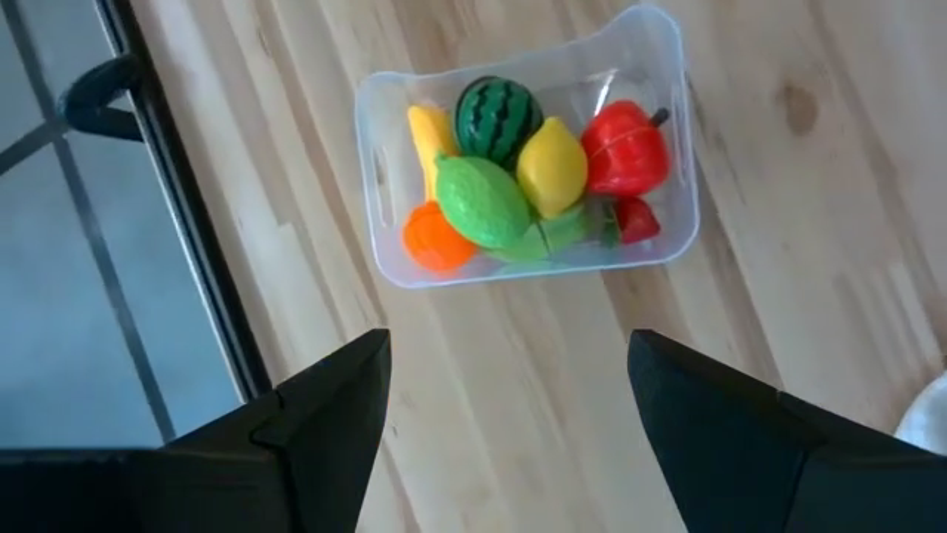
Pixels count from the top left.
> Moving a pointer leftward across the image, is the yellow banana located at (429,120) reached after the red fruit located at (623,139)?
yes
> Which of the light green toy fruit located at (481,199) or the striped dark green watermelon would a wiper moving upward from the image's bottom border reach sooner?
the light green toy fruit
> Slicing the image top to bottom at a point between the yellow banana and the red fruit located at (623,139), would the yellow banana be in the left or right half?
left
